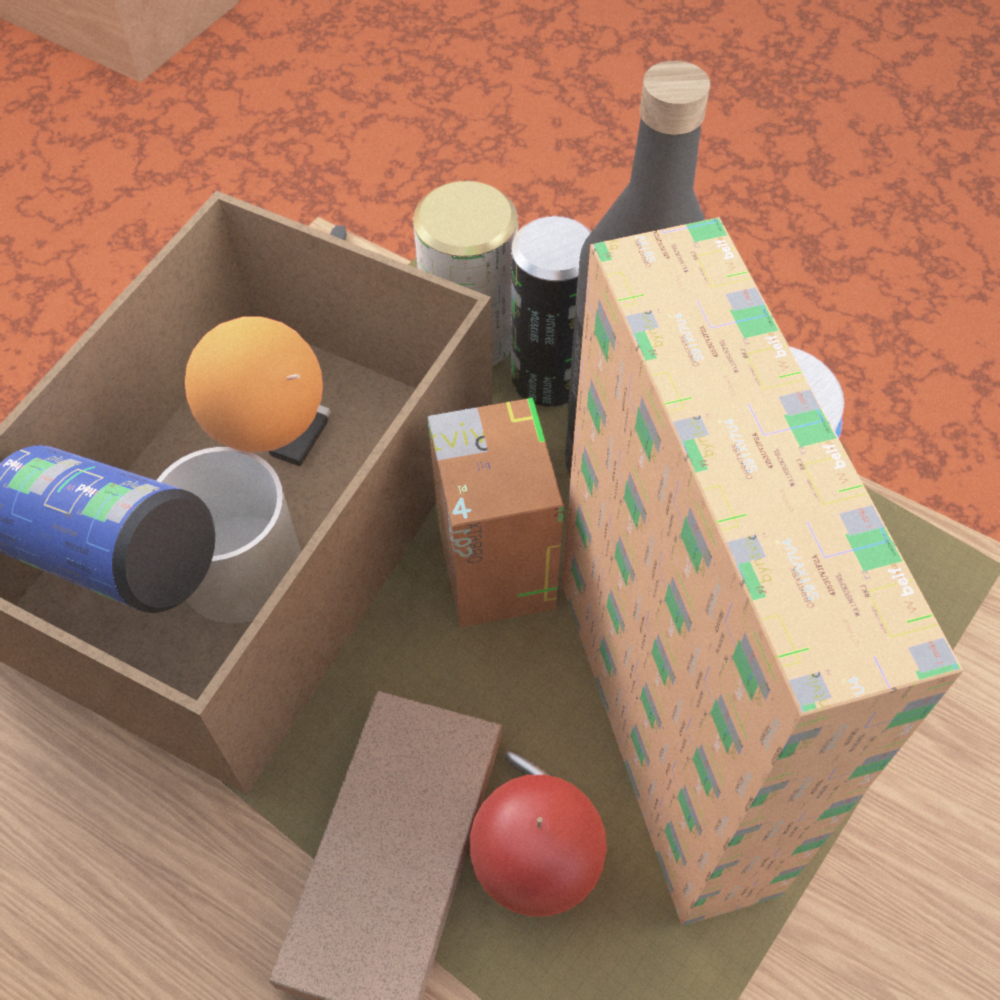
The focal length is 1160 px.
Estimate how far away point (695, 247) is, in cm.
47.5
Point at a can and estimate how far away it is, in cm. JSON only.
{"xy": [104, 528], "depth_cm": 57.7}
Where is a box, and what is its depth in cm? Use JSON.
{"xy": [497, 511], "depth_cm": 61.4}
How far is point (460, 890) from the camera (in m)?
0.628
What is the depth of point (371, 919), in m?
0.599
